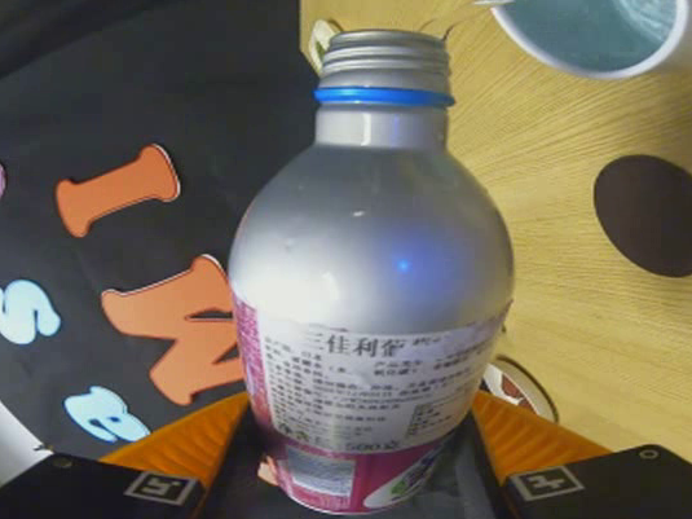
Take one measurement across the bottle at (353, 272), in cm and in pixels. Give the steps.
Physical size ≈ 6.0 cm
Edges: (232, 289), (511, 251)
Apparent size = √((511 − 232)² + (289 − 251)²) = 282 px
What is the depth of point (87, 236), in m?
0.63
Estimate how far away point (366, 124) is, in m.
0.08
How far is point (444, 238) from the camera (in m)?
0.08
